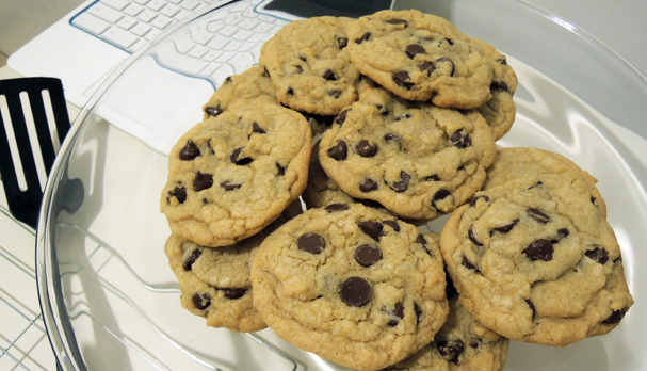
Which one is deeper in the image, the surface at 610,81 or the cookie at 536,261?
The surface at 610,81.
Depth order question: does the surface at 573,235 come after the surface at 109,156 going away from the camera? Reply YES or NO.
NO.
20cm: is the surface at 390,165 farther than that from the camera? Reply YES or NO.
YES.
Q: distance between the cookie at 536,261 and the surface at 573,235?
2.2cm.
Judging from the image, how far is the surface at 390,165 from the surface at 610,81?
16.2cm.
